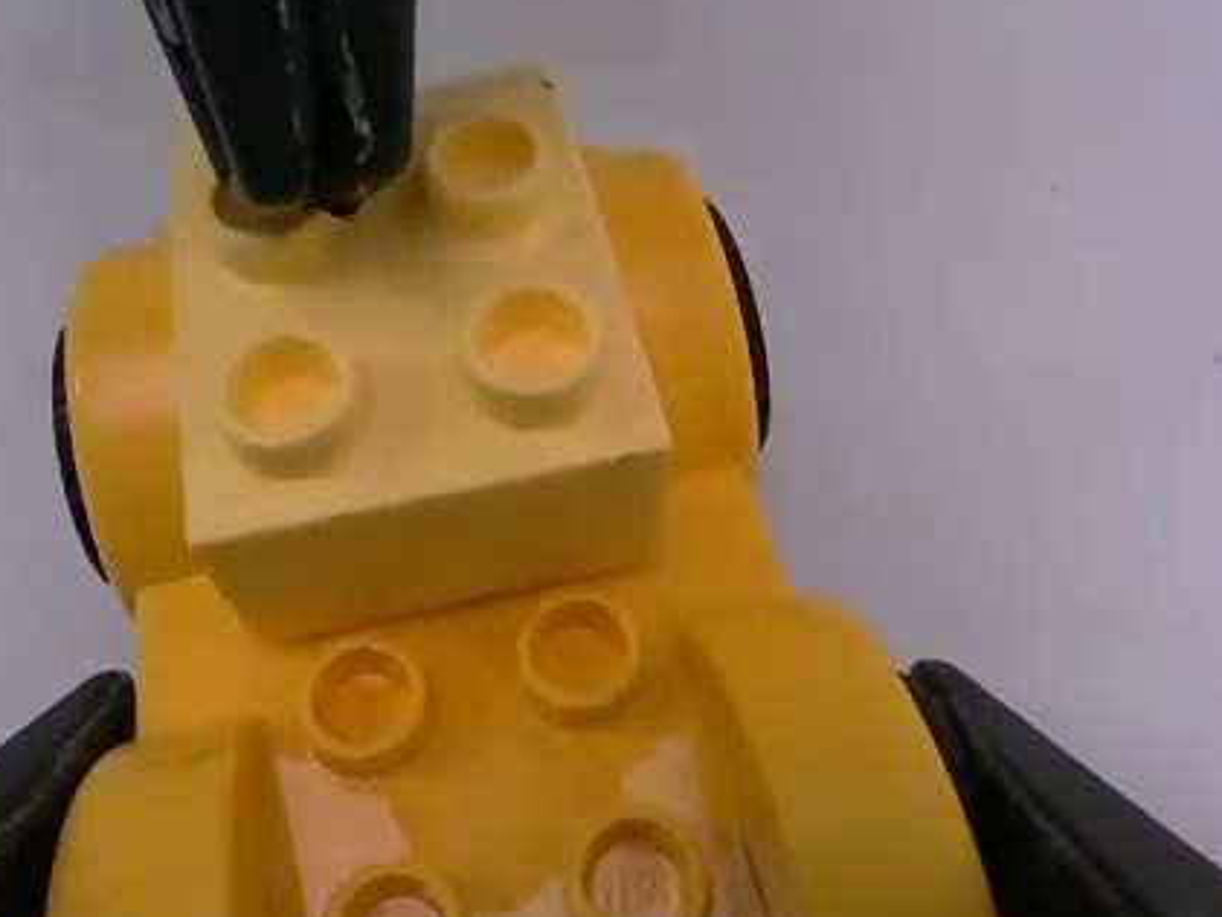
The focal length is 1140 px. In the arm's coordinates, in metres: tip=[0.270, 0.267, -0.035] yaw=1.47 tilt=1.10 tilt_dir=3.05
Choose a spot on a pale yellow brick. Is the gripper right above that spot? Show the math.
Pale yellow brick: pixel (407, 372)
Where the gripper would land: (528, 738)
Offset right in the picture: about -0.007 m
Offset up in the picture: about 0.016 m
Picture right, in the arm's axes = (cos(yaw), sin(yaw)) = (cos(1.47), sin(1.47)) = (0.101, 0.995)
Picture up, in the arm's axes = (-sin(yaw), cos(yaw)) = (-0.995, 0.101)
Move = offset right * picture right + offset up * picture up = -0.007 * (0.101, 0.995) + 0.016 * (-0.995, 0.101) = (-0.017, -0.005) m
New position = tip + move = (0.270, 0.267) + (-0.017, -0.005) = (0.253, 0.262) m
Length of the move = sqrt((-0.017)^2 + (-0.005)^2) = 0.018 m
Lined up (within 0.02 m)? 0.018 < 0.02, so yes
